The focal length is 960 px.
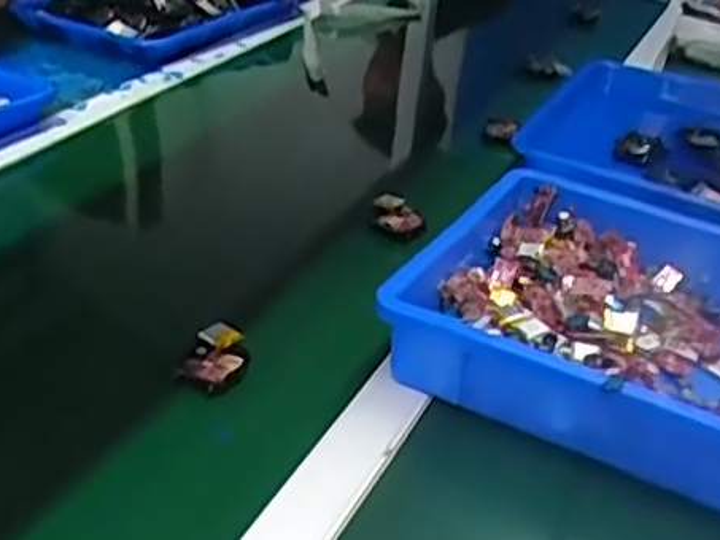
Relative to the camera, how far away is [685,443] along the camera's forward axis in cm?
50.6

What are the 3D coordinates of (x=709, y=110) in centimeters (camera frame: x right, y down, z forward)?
(36.1, -16.5, 100.0)

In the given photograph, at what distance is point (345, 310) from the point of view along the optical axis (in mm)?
741

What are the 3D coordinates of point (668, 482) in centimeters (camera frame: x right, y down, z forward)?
(16.7, 11.5, 52.5)

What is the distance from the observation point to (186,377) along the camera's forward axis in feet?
1.923

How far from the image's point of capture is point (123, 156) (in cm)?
243.8

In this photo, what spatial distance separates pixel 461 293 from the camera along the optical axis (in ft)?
2.083

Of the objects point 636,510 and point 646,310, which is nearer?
point 636,510

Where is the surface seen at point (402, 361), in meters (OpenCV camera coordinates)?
(0.026, 0.056, 0.587)

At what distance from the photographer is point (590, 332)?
63.7cm

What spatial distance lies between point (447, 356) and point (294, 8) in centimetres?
82.8

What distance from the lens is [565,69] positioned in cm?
114.3

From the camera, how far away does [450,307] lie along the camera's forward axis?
24.94 inches

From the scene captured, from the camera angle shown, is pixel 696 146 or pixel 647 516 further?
pixel 696 146

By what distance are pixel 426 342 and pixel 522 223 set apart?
0.684 feet

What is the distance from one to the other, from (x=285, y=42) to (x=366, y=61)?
523 mm

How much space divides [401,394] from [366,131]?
1.508 m

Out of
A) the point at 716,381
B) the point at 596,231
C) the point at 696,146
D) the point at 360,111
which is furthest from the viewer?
the point at 360,111

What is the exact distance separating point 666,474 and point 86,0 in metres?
0.906

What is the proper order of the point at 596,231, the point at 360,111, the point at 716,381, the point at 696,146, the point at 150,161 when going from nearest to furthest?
1. the point at 716,381
2. the point at 596,231
3. the point at 696,146
4. the point at 360,111
5. the point at 150,161

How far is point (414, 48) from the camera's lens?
1.671m

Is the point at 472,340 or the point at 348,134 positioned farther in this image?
the point at 348,134

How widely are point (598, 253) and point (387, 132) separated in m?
1.334
